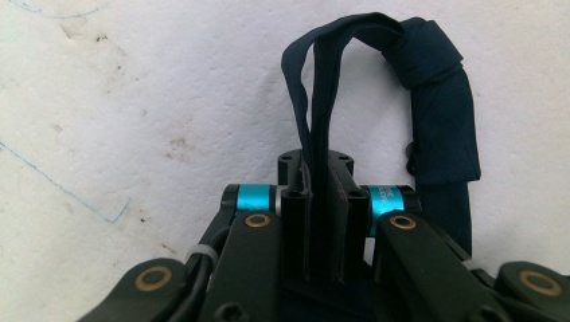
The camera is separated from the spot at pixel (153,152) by 0.117 metres.
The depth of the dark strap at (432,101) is 0.102 metres.
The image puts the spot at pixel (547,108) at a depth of 0.106 metres.
